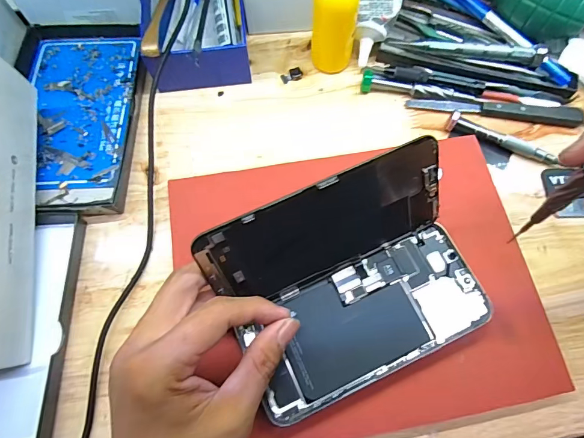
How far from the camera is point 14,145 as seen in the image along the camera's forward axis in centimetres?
26.0

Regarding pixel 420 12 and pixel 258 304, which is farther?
pixel 420 12

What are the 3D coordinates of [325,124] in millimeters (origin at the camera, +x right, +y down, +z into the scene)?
(29, -79, 322)

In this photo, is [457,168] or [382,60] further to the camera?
[382,60]

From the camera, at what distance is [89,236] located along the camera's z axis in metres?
0.29

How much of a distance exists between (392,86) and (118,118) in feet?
0.75

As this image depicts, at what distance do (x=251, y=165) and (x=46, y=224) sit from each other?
15.3 cm

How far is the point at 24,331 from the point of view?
254 millimetres

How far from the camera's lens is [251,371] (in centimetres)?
20.4

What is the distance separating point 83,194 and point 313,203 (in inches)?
7.36

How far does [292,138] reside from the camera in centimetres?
31.5

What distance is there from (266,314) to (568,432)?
20.8cm

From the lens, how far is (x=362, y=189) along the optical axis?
226 mm

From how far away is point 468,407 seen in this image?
0.786ft

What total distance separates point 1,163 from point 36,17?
17.1 cm

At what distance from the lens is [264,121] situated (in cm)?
32.3

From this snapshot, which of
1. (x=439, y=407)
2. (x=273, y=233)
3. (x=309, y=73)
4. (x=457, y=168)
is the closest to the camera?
(x=273, y=233)

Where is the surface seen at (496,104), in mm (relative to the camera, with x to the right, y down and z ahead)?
(171, -96, 313)

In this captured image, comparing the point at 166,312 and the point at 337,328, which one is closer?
the point at 166,312

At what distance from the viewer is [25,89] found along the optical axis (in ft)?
0.91

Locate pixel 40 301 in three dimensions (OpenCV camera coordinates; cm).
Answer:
(-17.1, 5.6, 26.9)

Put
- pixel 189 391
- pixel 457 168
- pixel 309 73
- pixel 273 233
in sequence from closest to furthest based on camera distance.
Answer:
pixel 189 391 < pixel 273 233 < pixel 457 168 < pixel 309 73

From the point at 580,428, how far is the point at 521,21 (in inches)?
12.38
